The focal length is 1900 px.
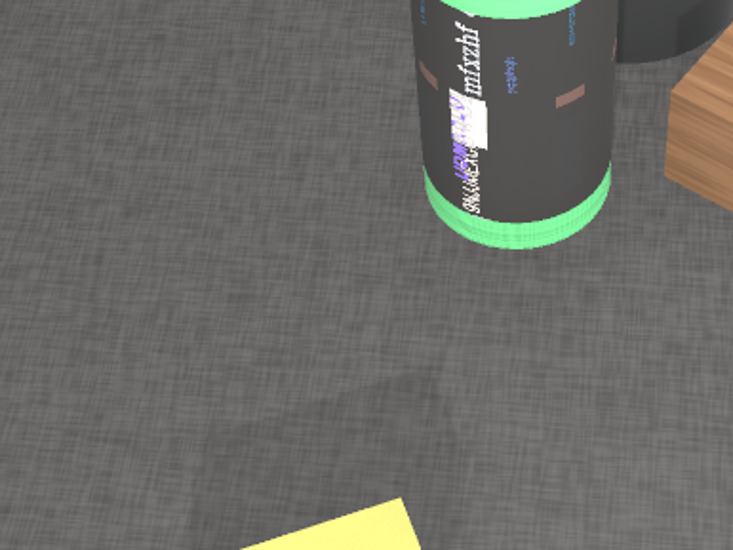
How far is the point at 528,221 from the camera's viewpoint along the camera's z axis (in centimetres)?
66.6

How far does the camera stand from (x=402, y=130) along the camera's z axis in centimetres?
71.6

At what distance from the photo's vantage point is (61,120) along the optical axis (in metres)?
0.73

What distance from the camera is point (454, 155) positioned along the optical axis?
2.132 ft

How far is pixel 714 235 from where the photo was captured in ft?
2.22

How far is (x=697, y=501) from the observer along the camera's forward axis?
2.009ft

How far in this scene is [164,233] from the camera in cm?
69.5

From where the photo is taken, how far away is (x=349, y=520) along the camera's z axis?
58.0cm
